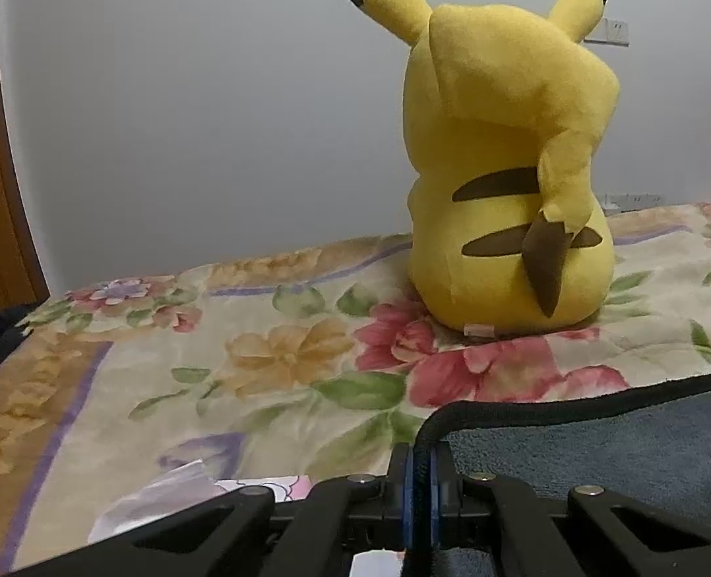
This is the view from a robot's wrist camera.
Of the point at (525, 552) and the point at (473, 191), the camera is closer to the point at (525, 552).
The camera is separated from the point at (151, 70) by 1274 millimeters.
Between the point at (145, 215) and the point at (206, 306), the one more in the foreground is the point at (206, 306).
The point at (159, 342) lies at roughly 559 millimeters from the camera.
The point at (216, 71) is at a depth of 1291 millimeters.
Measured in 3D, the distance from the point at (159, 342) to the point at (216, 71) is 1022 millimeters.
The distance from the point at (525, 552) to the point at (206, 306) is 619 millimeters.
